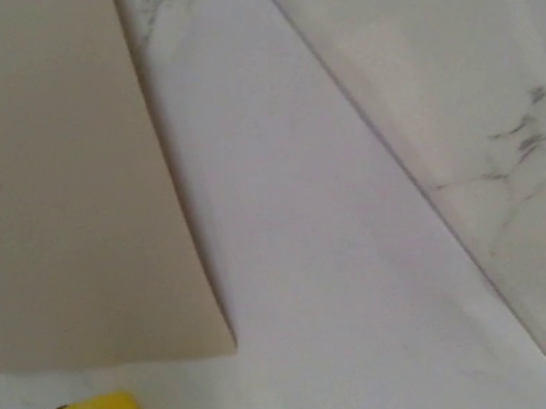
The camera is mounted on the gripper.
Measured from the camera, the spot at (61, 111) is 24.4 centimetres away.
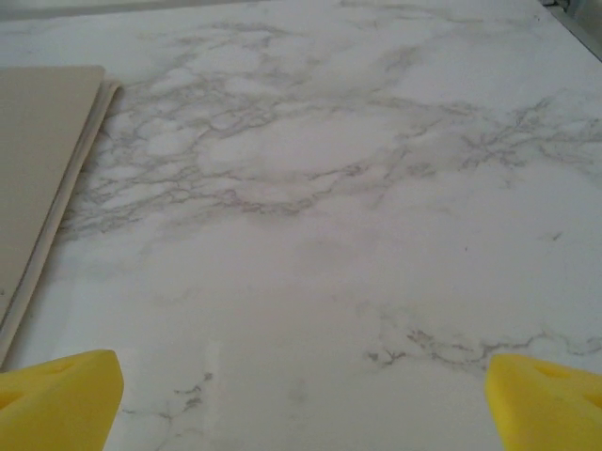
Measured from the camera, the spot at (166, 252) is 18.3 centimetres away.
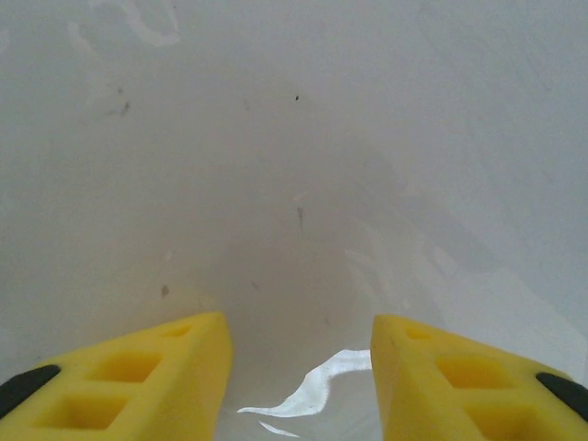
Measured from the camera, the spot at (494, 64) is 11.1 centimetres away.
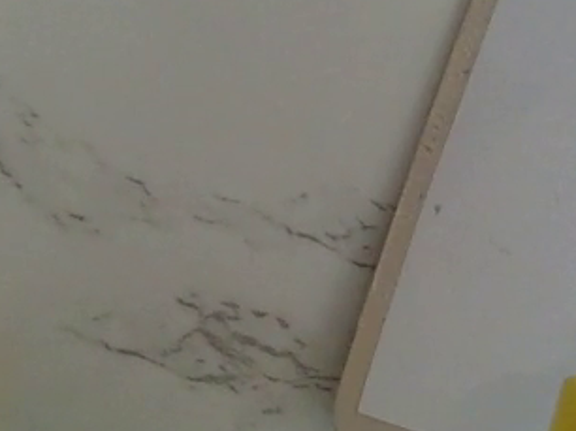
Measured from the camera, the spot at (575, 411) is 9.0 centimetres away.
